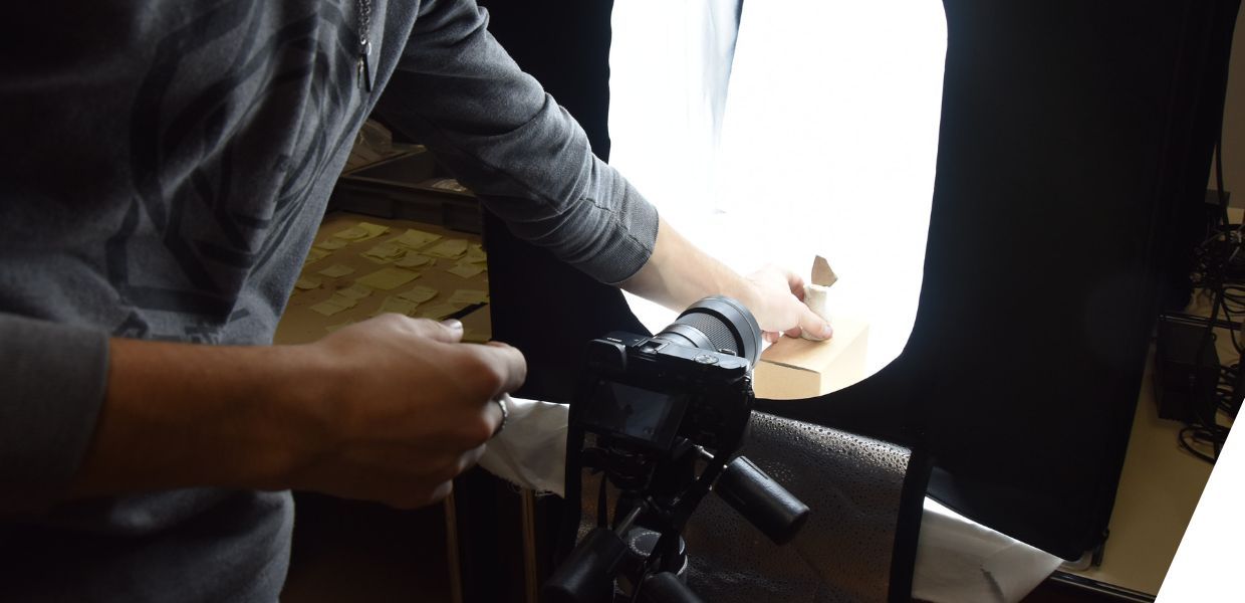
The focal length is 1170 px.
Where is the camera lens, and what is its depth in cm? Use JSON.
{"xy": [717, 328], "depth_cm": 83.4}
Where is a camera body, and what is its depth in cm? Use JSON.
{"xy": [664, 395], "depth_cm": 72.5}
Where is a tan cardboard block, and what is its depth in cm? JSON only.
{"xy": [813, 364], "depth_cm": 102.2}
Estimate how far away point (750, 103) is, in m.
1.216
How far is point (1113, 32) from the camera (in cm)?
79.0
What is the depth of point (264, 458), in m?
0.586
